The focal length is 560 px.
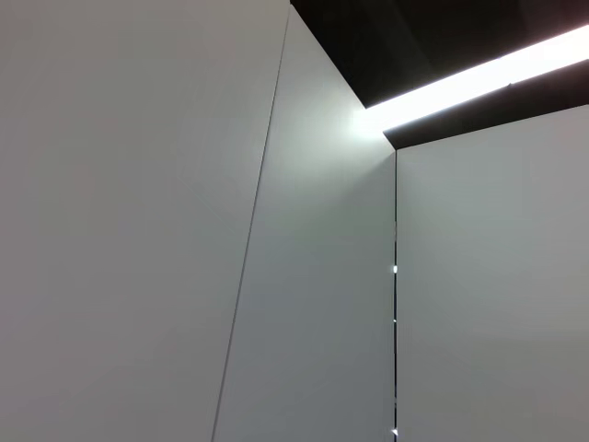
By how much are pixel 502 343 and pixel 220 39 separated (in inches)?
24.74

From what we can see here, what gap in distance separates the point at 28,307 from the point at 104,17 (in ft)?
0.825

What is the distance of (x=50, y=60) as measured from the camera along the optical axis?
0.427 meters

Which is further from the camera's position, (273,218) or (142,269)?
(273,218)

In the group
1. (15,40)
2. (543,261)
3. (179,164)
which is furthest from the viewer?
(543,261)

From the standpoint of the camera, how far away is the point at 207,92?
598mm

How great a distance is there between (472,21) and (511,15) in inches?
6.57

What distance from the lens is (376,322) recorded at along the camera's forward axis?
95.3cm

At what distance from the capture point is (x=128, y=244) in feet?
1.539

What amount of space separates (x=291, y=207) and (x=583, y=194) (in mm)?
505

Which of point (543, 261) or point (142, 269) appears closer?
point (142, 269)

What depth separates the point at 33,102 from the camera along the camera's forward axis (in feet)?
1.344

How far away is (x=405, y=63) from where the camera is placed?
9.678 feet

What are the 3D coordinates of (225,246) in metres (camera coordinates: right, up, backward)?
(-0.067, -0.024, -0.590)

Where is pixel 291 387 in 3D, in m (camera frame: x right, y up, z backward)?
(0.003, -0.194, -0.666)

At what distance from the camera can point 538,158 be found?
0.997 meters

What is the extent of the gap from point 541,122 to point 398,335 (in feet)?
1.529

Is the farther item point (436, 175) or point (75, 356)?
point (436, 175)

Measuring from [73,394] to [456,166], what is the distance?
88.6cm

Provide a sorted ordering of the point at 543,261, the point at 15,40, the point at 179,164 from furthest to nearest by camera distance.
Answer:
the point at 543,261 > the point at 179,164 > the point at 15,40

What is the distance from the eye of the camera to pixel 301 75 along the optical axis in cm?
82.0

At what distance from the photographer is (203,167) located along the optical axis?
1.889ft

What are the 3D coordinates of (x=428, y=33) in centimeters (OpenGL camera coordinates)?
(67.1, 91.2, -271.2)
